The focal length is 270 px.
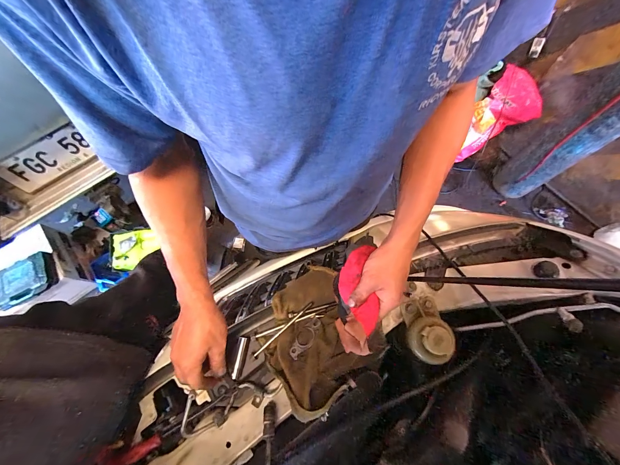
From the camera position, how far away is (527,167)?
143.4 cm

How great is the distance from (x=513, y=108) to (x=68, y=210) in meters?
2.556

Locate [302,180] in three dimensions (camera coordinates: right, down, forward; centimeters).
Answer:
(-0.8, -5.6, 28.7)

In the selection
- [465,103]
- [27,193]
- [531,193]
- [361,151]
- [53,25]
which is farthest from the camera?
[531,193]

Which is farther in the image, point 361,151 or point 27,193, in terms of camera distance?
point 27,193

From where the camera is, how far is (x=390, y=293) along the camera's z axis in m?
0.378

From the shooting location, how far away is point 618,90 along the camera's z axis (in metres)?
0.937

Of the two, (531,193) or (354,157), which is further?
(531,193)

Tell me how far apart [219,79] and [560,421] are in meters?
0.565

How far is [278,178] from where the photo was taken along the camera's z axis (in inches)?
11.20

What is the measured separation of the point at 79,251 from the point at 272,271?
142.4cm

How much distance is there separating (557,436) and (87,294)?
1905mm

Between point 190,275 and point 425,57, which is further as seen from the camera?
point 190,275

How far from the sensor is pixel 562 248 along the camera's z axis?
0.493 m

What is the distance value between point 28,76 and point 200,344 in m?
1.029

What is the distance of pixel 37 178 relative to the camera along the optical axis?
1.013 meters

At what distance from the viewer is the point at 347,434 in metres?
0.377

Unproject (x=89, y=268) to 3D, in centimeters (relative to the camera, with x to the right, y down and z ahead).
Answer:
(-120.8, 19.6, 146.5)

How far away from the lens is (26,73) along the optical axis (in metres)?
0.793

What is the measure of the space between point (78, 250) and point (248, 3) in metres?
1.822

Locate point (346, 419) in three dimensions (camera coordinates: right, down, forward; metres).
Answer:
(0.053, 0.270, 0.386)

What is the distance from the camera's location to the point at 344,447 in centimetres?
36.9

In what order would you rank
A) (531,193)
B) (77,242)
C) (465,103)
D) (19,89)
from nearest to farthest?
1. (465,103)
2. (19,89)
3. (77,242)
4. (531,193)
